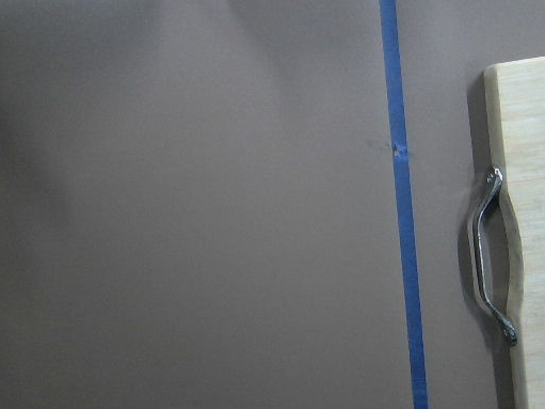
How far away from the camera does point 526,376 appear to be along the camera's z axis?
32.5cm

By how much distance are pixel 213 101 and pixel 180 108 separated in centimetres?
2.2

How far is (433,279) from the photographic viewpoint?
33.2 centimetres

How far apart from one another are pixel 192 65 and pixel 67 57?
8.2 centimetres

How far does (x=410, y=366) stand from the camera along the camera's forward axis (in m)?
0.34

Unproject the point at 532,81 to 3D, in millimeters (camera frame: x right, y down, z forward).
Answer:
(159, -75, 309)

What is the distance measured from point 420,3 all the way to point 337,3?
5.2 cm

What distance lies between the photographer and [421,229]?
0.33 m

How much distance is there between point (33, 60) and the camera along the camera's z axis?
12.68 inches

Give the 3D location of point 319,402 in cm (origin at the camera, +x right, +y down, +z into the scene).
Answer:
(3.2, 13.5, 34.0)

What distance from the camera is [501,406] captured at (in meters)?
0.34

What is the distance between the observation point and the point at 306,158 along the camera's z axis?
1.072 feet

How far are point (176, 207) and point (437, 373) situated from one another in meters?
0.21

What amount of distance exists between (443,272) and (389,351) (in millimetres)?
64

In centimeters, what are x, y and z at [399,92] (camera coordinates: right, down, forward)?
(8.1, -7.2, 32.2)

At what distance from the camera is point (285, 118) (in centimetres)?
32.4

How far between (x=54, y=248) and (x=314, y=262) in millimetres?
176

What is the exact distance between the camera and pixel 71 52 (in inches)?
12.66
